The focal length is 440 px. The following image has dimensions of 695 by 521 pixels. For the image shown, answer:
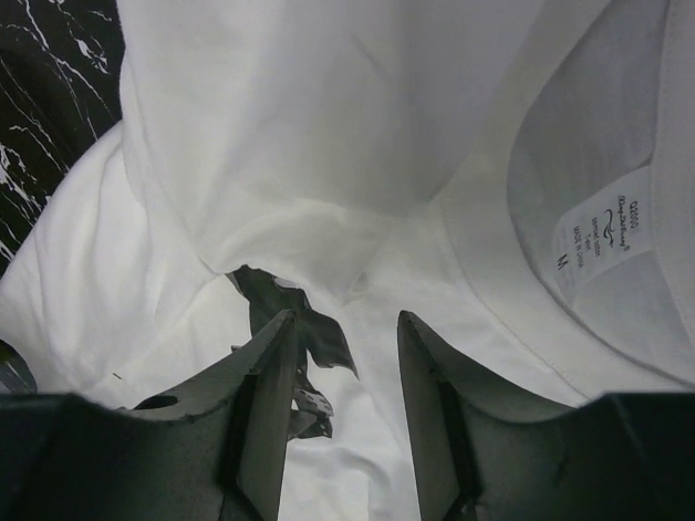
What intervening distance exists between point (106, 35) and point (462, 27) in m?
0.158

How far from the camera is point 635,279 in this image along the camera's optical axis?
0.130 m

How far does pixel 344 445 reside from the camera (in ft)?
0.844

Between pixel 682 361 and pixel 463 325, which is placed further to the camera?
pixel 463 325

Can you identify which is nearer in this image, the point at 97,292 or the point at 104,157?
the point at 104,157

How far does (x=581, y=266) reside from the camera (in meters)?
0.122

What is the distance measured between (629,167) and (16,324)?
1.858 ft

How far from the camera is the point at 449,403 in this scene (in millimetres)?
77

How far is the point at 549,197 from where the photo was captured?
13.3 cm

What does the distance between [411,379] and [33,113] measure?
26.3 centimetres

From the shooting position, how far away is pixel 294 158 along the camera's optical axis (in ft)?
0.557

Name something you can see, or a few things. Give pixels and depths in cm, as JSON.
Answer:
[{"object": "neck label", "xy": [602, 232], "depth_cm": 11.7}]

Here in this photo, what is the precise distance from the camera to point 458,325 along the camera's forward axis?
171 millimetres

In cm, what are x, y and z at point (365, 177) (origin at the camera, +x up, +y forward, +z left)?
(3.1, 16.2, -0.7)

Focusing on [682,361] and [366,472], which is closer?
[682,361]

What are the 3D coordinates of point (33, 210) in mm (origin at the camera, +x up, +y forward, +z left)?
(36, 310, 225)

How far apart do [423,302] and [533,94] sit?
0.278 feet

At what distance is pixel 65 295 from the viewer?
0.347 metres
